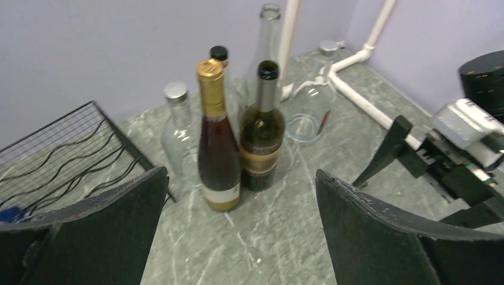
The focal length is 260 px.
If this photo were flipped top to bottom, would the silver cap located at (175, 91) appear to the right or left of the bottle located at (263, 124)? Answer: Left
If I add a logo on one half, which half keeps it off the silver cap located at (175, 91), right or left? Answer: Right
